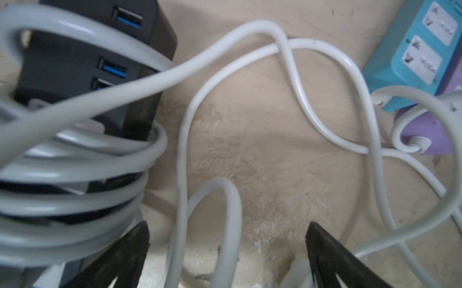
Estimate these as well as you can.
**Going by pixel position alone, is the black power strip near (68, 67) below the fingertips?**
No

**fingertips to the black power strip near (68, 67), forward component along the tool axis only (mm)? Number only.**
16

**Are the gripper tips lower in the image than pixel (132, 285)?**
No

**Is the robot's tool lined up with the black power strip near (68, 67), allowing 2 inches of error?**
No

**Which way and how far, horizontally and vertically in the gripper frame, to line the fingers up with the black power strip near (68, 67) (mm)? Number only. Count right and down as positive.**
-73, -83

